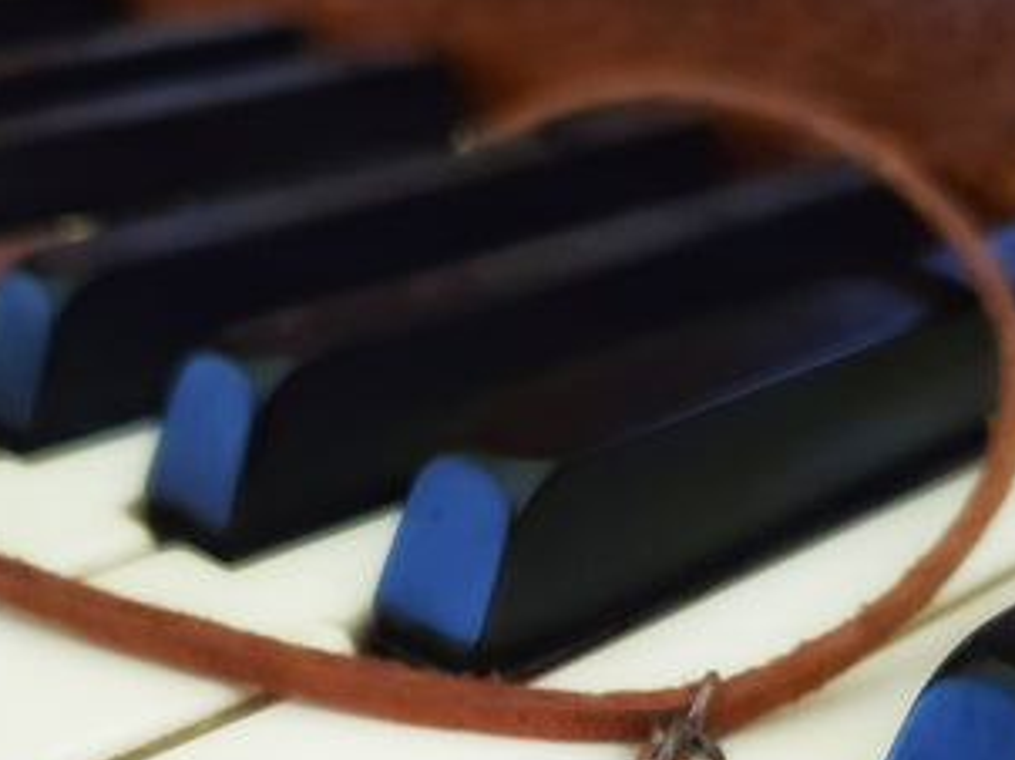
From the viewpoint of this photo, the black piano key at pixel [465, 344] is 257mm away.
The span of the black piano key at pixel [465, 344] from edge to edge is 12mm.
